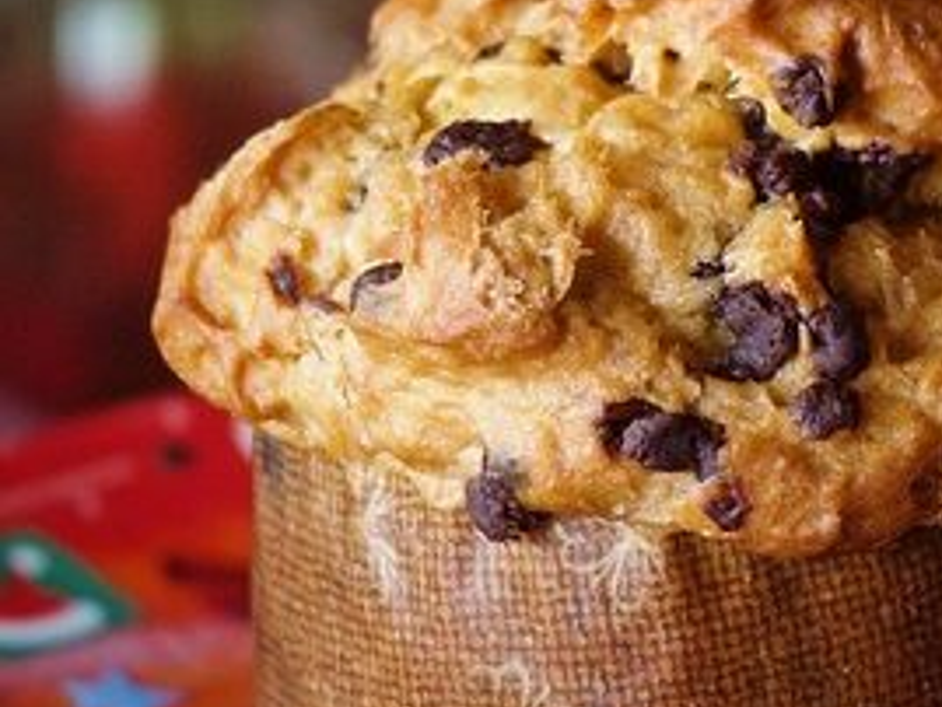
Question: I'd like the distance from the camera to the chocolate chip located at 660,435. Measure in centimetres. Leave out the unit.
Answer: 48.3

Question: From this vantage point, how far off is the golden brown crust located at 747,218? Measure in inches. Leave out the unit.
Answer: 19.4

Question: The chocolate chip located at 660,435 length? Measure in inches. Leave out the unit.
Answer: 0.4

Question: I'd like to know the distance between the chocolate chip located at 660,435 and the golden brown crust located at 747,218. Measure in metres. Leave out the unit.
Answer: 0.022

